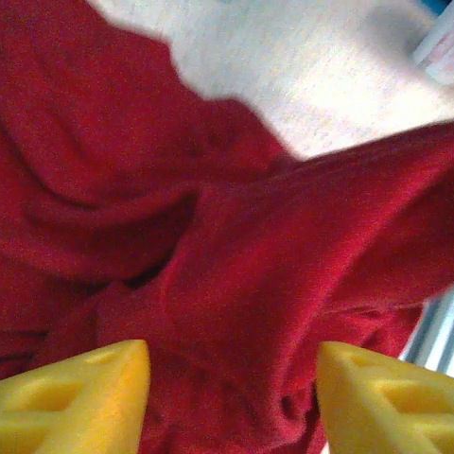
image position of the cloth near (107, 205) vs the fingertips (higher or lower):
Higher.
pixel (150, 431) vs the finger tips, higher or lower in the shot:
Lower.
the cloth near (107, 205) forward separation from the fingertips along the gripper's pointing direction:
5.2 in.
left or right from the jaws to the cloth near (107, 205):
Left.
